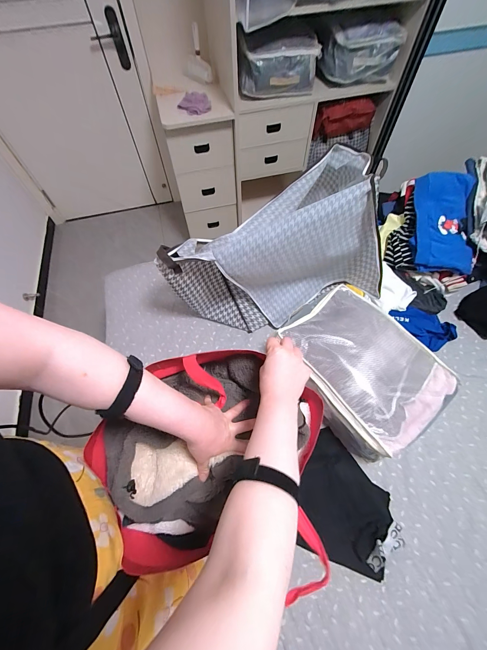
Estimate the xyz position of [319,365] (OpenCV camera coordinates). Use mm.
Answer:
(206, 110, 748)

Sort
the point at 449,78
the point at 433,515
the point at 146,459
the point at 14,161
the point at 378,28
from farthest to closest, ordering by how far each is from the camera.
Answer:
the point at 14,161 > the point at 449,78 > the point at 378,28 > the point at 433,515 > the point at 146,459

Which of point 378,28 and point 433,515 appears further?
point 378,28

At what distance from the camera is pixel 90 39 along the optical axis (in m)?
1.303

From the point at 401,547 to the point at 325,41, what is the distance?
1.762 metres

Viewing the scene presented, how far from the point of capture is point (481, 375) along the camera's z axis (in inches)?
35.42

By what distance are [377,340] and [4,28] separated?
7.164 feet

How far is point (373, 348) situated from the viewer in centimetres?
73.7

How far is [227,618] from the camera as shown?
20.0 centimetres

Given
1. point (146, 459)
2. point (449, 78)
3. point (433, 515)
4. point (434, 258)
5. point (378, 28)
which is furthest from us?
point (449, 78)

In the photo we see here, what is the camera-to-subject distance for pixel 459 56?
1.131m

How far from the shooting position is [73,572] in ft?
0.989

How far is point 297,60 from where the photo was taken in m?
1.140

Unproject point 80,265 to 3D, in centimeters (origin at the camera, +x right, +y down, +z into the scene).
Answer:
(-124.0, -45.5, 204.3)

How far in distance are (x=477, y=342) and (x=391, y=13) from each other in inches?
50.51

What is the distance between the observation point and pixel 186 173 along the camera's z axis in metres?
1.443

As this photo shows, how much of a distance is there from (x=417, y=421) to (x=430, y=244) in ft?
2.059

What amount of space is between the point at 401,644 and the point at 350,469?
0.344 meters

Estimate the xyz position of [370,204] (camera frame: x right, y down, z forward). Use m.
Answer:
(0.332, -0.316, 0.718)

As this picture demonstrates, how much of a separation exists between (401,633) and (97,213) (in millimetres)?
2649

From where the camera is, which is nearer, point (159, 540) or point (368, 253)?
point (159, 540)

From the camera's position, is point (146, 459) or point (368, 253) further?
point (368, 253)

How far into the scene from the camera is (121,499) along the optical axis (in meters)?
0.423
